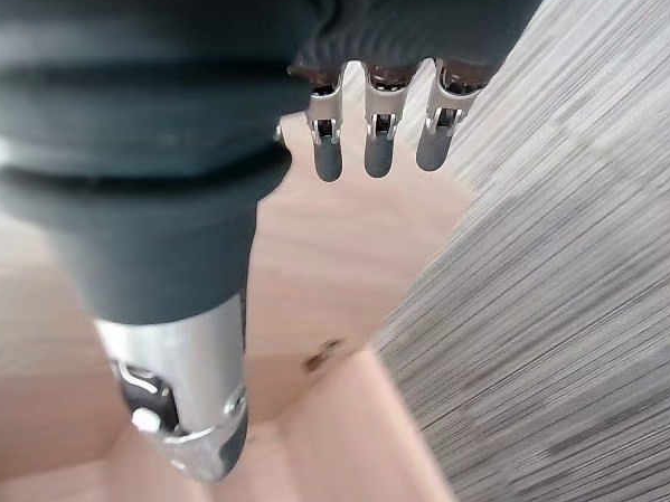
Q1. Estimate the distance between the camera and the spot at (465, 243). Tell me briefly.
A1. About 67.1 cm.

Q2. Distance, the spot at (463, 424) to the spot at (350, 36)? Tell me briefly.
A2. 72.7 cm or so.

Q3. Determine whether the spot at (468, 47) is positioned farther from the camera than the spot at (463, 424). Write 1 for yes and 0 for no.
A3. 0

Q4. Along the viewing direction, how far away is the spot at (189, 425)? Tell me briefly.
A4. Depth: 10.2 cm.

